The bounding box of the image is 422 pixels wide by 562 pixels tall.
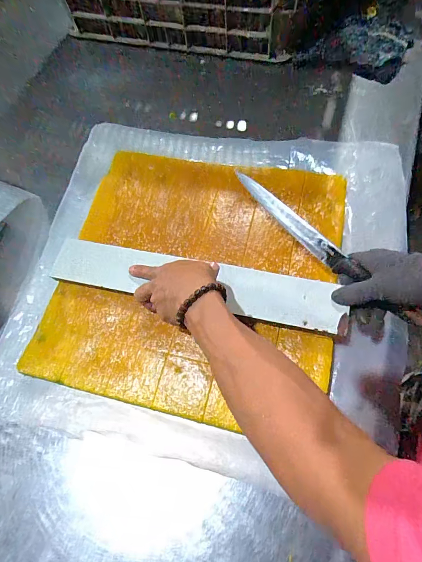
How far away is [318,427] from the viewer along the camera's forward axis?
238mm

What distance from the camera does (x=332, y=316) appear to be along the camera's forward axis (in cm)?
43.4

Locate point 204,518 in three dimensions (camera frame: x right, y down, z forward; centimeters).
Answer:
(-0.8, 30.3, 41.2)

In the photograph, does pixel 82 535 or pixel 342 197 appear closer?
pixel 82 535

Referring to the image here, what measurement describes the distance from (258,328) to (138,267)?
0.20 m

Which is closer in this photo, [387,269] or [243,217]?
[387,269]

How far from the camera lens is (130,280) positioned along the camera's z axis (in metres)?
0.49

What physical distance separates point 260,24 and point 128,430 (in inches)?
32.43

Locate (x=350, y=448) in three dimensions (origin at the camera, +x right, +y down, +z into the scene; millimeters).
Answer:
(97, 116, 225)

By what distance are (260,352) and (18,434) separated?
1.338 feet

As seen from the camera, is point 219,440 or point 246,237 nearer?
point 219,440

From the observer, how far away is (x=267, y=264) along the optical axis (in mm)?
503

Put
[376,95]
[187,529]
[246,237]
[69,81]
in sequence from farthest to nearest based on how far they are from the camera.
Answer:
[376,95] > [69,81] > [246,237] > [187,529]

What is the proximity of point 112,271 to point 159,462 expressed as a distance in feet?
0.92

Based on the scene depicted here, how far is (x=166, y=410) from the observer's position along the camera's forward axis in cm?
43.9

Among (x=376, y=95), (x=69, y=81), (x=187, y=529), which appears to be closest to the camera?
(x=187, y=529)

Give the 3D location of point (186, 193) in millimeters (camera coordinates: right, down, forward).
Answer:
(-44, -159, 589)

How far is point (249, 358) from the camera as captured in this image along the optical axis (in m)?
0.28

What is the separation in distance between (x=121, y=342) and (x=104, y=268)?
119mm

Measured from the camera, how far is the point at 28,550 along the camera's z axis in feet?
1.37

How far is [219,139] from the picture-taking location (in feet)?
2.18

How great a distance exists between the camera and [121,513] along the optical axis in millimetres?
422

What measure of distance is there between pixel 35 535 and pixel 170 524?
180mm
